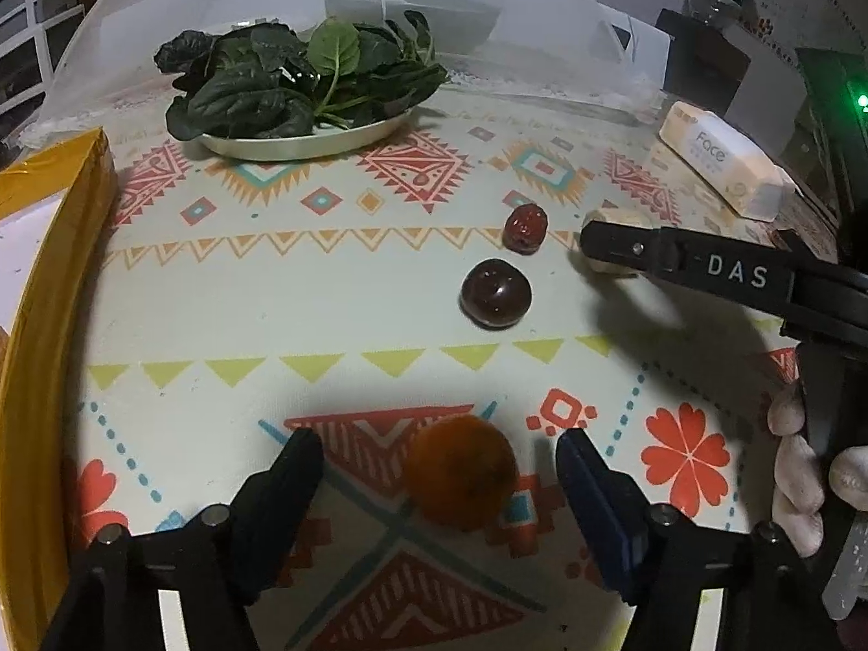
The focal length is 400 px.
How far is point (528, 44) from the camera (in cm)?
32.1
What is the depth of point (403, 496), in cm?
11.9
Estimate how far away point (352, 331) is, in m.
0.152
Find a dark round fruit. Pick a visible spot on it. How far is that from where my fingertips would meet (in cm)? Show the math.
Where the fingertips would meet: pixel (439, 432), depth ~ 13.1 cm
Dark round fruit: pixel (495, 291), depth ~ 15.1 cm
Ahead = object depth - fingertip depth = 15.1 - 13.1 = 2.0 cm
Right of the fingertips ~ 2.1 cm
Down from the fingertips ~ -4.9 cm
Straight-line distance = sqrt(ahead**2 + right**2 + down**2) = sqrt(2.0**2 + 2.1**2 + (-4.9)**2) = 5.7 cm
